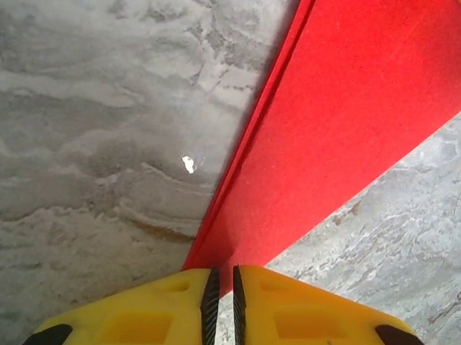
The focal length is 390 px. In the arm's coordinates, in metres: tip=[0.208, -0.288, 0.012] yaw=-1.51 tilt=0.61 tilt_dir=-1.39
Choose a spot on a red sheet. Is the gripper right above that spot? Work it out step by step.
Red sheet: pixel (383, 57)
Going straight down, the gripper lands at: (218, 282)
Offset right in the picture ≈ 0.050 m
Offset up in the picture ≈ 0.049 m
Picture right, in the arm's axes = (cos(yaw), sin(yaw)) = (cos(-1.51), sin(-1.51)) = (0.061, -0.998)
Picture up, in the arm's axes = (-sin(yaw), cos(yaw)) = (0.998, 0.061)
Move = offset right · picture right + offset up · picture up = 0.050 · (0.061, -0.998) + 0.049 · (0.998, 0.061) = (0.052, -0.047) m
New position = tip + move = (0.208, -0.288) + (0.052, -0.047) = (0.260, -0.335) m
Distance to move = √(0.052² + (-0.047)²) = 0.070 m
Lined up (within 0.02 m)? 0.070 ≥ 0.02, so no
